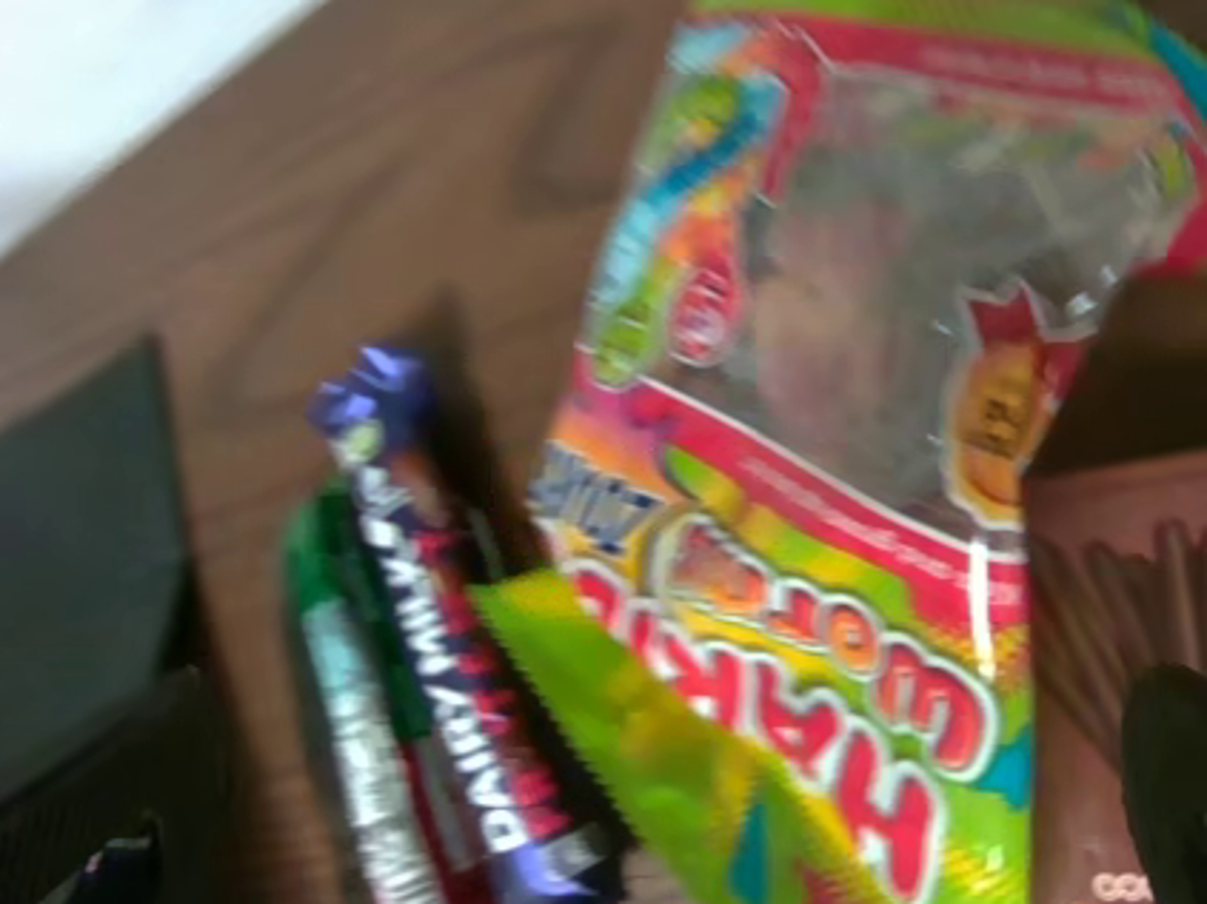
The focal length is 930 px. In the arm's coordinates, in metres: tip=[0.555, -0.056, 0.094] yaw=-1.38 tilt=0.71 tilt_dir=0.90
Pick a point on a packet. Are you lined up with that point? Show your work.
Packet: at (554, 865)
Spot straight below the gripper: (834, 656)
Error right in the picture ~ -0.073 m
Error up in the picture ~ -0.056 m
Picture right, in the arm's axes = (cos(yaw), sin(yaw)) = (cos(-1.38), sin(-1.38)) = (0.190, -0.982)
Picture up, in the arm's axes = (-sin(yaw), cos(yaw)) = (0.982, 0.190)
Move = error right * picture right + error up * picture up = -0.073 * (0.190, -0.982) + (-0.056) * (0.982, 0.190) = (-0.069, 0.061) m
New position = tip + move = (0.555, -0.056) + (-0.069, 0.061) = (0.486, 0.005) m
Distance to move = sqrt((-0.069)**2 + 0.061**2) = 0.092 m
Lined up (within 0.02 m)? 0.092 >= 0.02, so no
